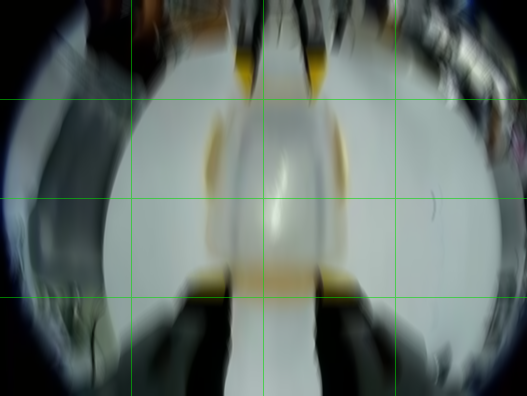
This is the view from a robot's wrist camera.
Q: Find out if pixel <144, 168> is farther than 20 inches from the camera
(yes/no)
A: No
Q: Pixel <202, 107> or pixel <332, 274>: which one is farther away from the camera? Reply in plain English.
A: The farther one is pixel <202, 107>.
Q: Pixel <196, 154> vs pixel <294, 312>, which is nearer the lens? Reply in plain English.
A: I'd say pixel <294, 312>.
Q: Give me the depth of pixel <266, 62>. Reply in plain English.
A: Pixel <266, 62> sits about 11.5 inches away.
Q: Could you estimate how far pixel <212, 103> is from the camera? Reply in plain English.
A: It's roughly 10.1 inches from the lens.
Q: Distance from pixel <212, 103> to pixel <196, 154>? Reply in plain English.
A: Straight line: 4.1 inches.
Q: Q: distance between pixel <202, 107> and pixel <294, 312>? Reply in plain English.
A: Roughly 13.4 inches.
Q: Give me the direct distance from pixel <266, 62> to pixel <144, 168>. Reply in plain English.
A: They're about 12.7 inches apart.
